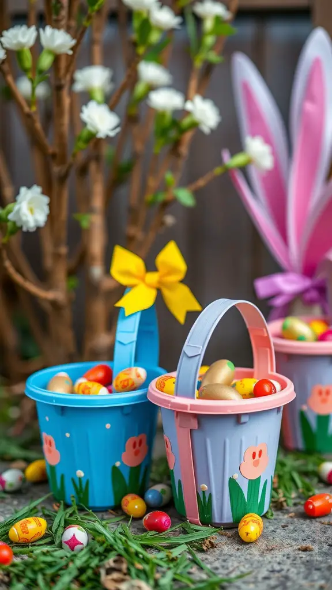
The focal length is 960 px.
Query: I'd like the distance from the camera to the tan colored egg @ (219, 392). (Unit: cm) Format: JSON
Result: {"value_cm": 83.1}
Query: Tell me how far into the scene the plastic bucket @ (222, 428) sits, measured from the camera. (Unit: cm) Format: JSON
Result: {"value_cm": 82.6}
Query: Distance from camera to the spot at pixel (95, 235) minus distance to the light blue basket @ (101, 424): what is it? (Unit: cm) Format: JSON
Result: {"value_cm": 19.5}
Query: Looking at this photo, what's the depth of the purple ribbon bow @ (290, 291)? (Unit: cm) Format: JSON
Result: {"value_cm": 108.2}
